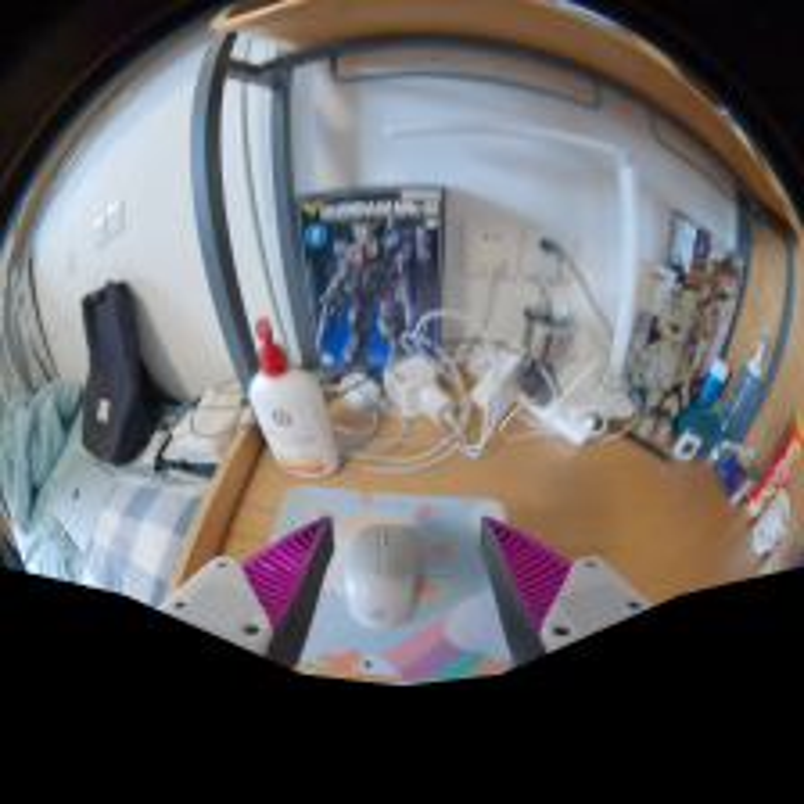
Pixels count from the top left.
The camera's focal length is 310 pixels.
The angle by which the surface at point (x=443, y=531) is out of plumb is 90 degrees.
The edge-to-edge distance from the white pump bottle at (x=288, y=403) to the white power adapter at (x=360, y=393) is 11 centimetres.
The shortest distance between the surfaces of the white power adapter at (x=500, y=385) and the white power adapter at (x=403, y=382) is 6 centimetres.
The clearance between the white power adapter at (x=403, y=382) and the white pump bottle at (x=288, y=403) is 12 centimetres.
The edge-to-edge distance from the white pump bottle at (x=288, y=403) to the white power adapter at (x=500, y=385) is 18 centimetres.
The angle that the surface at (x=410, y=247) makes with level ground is 89 degrees.
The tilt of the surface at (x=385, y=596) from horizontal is 32 degrees.
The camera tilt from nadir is 48 degrees.
